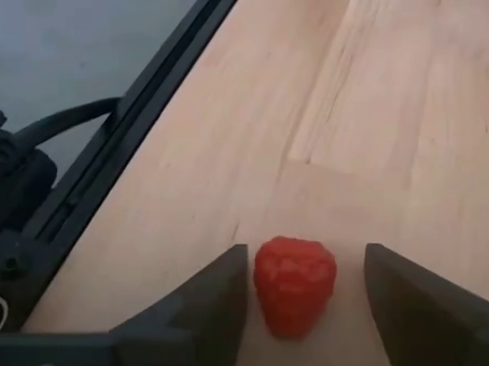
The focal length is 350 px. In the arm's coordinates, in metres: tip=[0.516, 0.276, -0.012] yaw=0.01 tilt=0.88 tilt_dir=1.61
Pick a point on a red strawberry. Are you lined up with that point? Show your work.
Red strawberry: pixel (294, 284)
Going straight down, the gripper lands at: (311, 254)
Error right in the picture ~ -0.006 m
Error up in the picture ~ -0.015 m
Picture right, in the arm's axes = (cos(yaw), sin(yaw)) = (cos(0.01), sin(0.01)) = (1.000, 0.010)
Picture up, in the arm's axes = (-sin(yaw), cos(yaw)) = (-0.010, 1.000)
Move = error right * picture right + error up * picture up = -0.006 * (1.000, 0.010) + (-0.015) * (-0.010, 1.000) = (-0.006, -0.015) m
Goal = tip + move = (0.516, 0.276) + (-0.006, -0.015) = (0.510, 0.261) m
Length of the move = sqrt((-0.006)**2 + (-0.015)**2) = 0.016 m
Lined up (within 0.02 m)? 0.016 < 0.02, so yes
